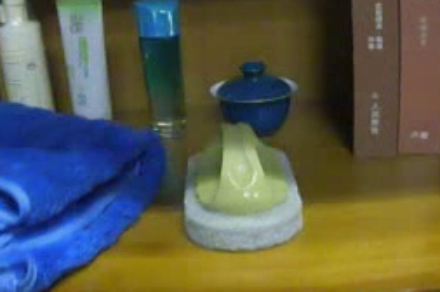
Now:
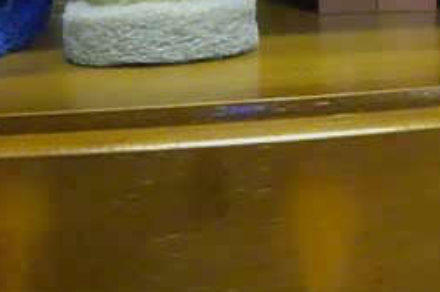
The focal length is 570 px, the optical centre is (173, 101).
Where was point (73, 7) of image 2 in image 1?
[192, 208]
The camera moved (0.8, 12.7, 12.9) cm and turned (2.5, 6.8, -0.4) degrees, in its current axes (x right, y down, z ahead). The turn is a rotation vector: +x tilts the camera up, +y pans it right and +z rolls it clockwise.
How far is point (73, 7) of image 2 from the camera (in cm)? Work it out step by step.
In image 1: (192, 208)
Lens distortion: too large to triangulate
Estimated depth ≈ 20.3 cm
